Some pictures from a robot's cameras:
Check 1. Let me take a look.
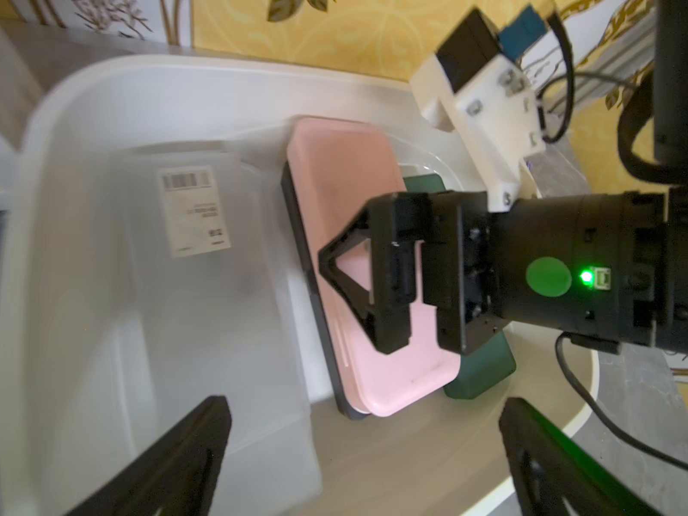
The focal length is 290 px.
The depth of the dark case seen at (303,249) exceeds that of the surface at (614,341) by 0.120 meters.
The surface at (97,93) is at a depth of 0.156 meters.
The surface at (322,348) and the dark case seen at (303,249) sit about 0.073 meters from each other.
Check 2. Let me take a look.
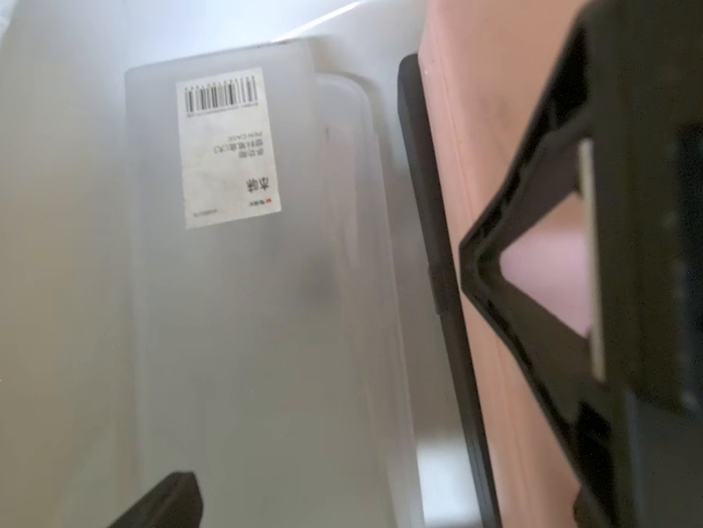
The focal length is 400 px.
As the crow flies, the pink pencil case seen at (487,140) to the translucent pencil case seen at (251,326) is 0.092 meters.
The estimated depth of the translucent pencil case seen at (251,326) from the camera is 0.126 meters.
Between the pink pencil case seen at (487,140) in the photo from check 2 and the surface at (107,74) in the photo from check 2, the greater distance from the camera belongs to the surface at (107,74) in the photo from check 2.
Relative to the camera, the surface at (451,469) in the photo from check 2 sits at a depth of 0.147 meters.
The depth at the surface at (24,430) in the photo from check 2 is 0.114 meters.
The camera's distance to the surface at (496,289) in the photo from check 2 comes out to 0.095 meters.
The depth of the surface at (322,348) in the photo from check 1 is 0.223 meters.
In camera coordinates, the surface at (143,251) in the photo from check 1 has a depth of 0.169 meters.
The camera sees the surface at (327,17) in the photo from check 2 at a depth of 0.181 meters.
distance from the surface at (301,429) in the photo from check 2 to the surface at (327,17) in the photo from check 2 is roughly 0.161 meters
